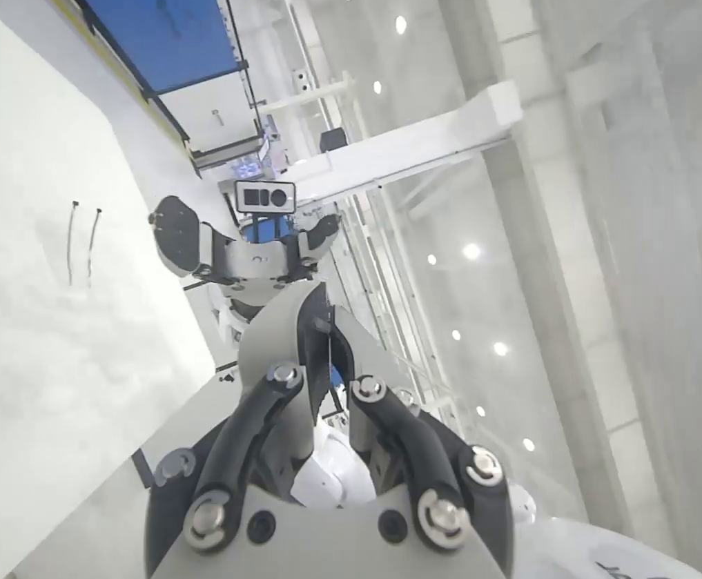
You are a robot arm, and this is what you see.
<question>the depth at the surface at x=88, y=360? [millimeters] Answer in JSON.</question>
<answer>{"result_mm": 345}</answer>
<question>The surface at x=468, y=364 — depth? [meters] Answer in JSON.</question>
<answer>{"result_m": 4.45}</answer>
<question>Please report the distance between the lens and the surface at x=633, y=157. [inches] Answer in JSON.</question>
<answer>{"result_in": 85}</answer>
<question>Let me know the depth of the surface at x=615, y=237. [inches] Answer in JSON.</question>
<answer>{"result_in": 96}</answer>
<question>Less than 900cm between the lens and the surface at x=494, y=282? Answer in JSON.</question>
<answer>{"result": true}</answer>
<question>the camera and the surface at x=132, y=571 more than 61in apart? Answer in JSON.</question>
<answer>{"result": false}</answer>
